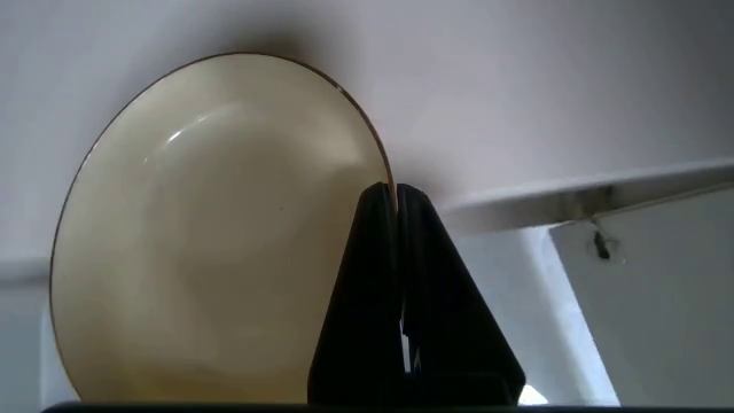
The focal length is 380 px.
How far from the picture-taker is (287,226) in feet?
0.513

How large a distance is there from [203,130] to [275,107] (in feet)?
0.118

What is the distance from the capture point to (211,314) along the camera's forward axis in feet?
0.504

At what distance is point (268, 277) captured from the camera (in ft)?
0.509

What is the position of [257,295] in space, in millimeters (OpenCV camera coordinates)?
(-46, 38, 155)

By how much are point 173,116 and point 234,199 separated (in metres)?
0.045

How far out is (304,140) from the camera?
0.155 meters

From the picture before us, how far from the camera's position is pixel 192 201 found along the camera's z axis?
0.163 meters

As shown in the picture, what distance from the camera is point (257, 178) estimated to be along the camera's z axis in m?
0.160

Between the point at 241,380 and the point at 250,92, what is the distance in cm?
11.5

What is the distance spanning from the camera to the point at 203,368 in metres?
0.144

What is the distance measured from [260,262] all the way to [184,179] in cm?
5.1

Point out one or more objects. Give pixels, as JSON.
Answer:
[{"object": "dish", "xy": [207, 240]}]

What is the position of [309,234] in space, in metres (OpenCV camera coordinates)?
(-0.024, 0.012, 0.154)

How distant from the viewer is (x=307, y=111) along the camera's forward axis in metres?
0.149
